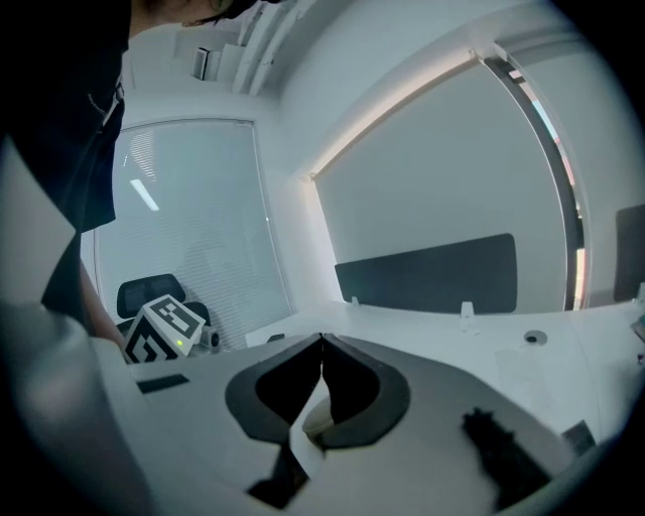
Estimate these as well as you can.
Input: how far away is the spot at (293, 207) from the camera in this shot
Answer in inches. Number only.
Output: 42.7
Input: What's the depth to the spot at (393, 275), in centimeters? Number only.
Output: 59.2
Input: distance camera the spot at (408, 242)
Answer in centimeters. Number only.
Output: 69.2
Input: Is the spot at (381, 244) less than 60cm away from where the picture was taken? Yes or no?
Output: no
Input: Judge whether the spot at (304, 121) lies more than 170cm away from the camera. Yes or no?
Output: no
